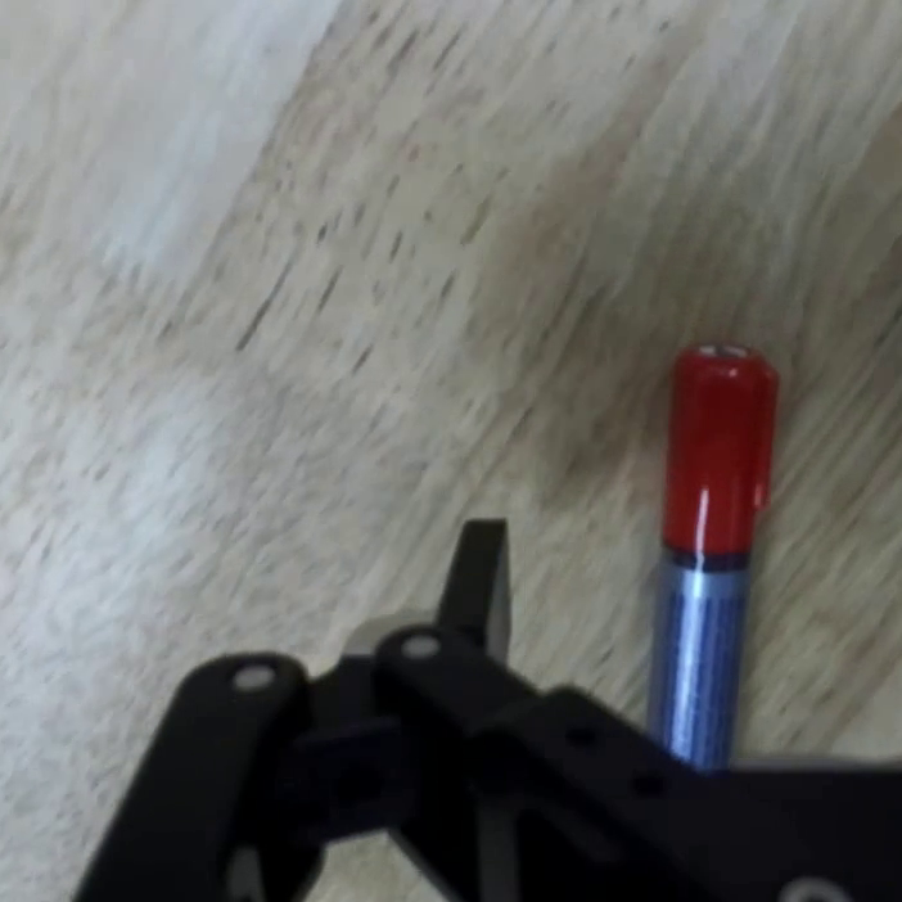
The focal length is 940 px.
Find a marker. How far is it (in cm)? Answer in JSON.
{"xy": [725, 383], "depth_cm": 16.4}
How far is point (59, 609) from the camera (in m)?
0.181
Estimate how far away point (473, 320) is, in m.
0.170
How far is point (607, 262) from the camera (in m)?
0.169
